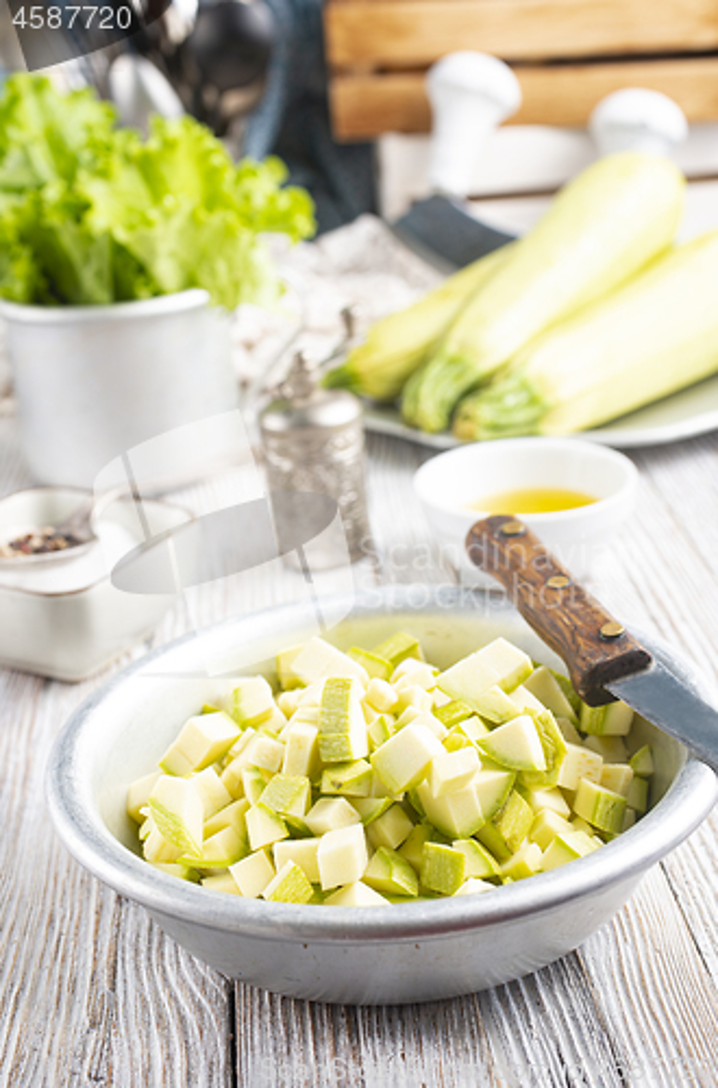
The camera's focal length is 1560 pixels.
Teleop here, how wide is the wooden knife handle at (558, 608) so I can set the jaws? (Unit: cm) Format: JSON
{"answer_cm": 2.4}
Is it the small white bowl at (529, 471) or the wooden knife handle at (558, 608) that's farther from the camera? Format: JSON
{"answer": "small white bowl"}
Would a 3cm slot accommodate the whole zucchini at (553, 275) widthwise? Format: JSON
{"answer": false}
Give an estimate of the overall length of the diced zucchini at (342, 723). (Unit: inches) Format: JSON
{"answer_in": 1.2}
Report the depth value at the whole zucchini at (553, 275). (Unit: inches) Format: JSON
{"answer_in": 36.8}
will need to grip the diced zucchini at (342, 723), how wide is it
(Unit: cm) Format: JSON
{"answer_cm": 1.5}
